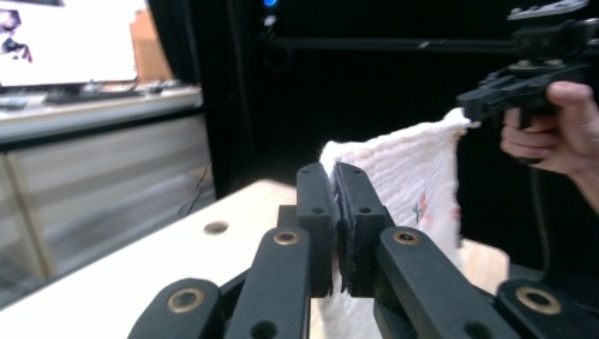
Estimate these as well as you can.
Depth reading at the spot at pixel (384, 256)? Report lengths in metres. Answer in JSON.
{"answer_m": 0.07}

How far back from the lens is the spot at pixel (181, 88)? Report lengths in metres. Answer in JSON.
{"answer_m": 1.60}

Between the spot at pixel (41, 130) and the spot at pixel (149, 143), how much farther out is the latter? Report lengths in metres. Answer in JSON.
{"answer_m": 0.64}

